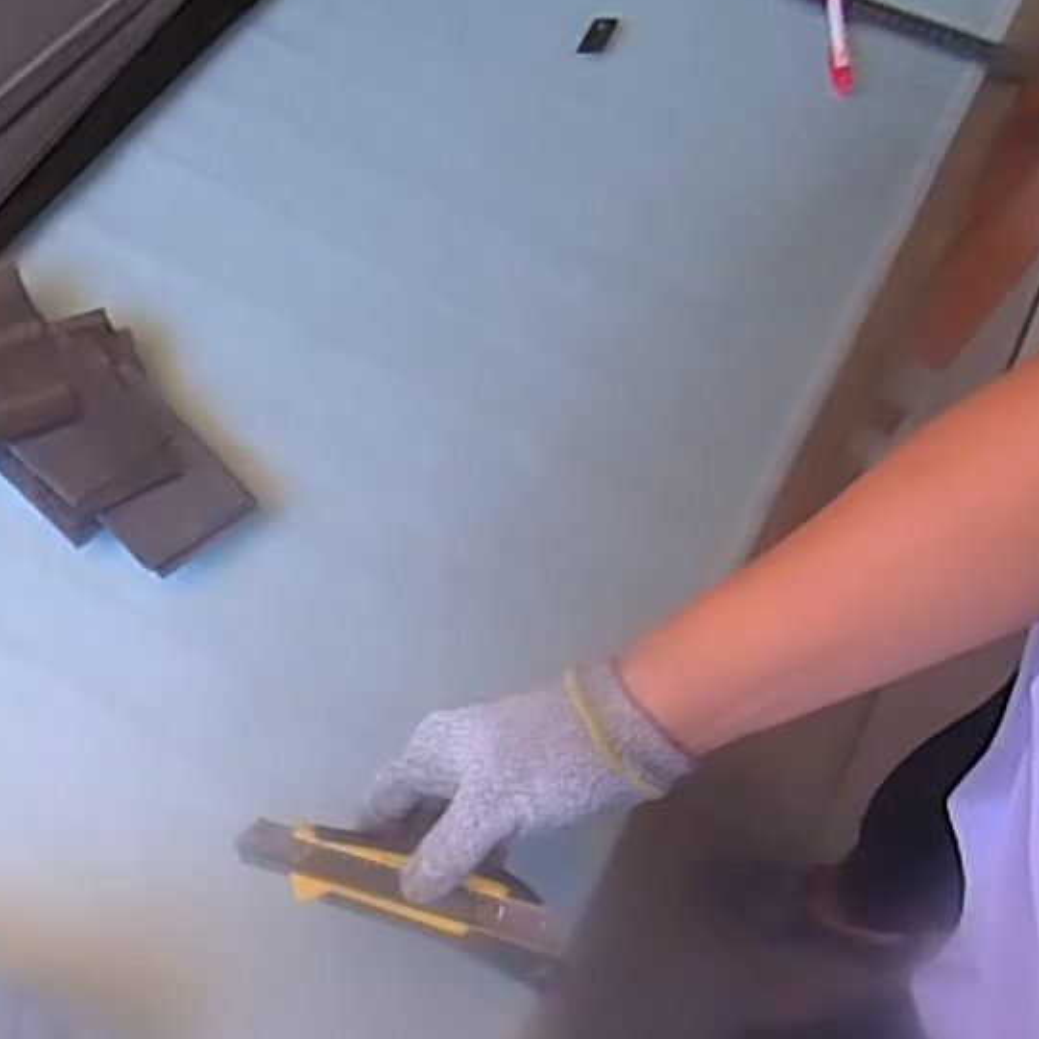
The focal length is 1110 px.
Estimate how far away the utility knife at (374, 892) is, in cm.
48.2
